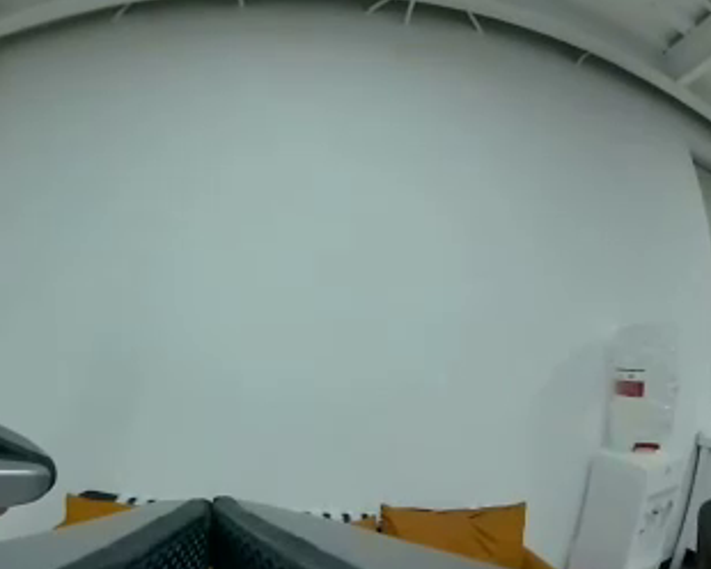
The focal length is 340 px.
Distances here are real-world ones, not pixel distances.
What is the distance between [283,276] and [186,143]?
0.708m

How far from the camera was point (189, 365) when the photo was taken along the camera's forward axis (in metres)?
1.128

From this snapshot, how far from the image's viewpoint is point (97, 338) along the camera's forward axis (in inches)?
41.23

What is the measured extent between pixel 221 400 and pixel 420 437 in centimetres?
76.4

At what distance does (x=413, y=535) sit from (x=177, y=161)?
163.5 centimetres

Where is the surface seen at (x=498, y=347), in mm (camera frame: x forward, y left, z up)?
(1465, -584, -238)

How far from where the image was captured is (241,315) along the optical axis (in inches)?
47.94

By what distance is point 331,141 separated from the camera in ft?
4.784

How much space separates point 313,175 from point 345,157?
0.534ft

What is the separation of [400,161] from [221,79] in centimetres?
86.5

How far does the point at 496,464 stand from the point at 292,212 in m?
1.290

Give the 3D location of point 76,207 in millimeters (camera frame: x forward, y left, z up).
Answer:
(1120, 1116, 367)

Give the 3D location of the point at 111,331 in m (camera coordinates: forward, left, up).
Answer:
(1.069, 0.899, -0.168)

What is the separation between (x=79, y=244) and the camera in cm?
109.5

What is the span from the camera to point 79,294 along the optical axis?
1058 millimetres

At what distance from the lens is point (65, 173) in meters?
1.132

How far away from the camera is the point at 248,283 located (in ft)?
4.098

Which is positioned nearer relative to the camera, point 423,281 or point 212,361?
point 212,361

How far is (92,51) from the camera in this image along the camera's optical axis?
4.212 ft

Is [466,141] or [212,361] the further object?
[466,141]

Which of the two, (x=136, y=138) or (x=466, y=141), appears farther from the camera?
(x=466, y=141)
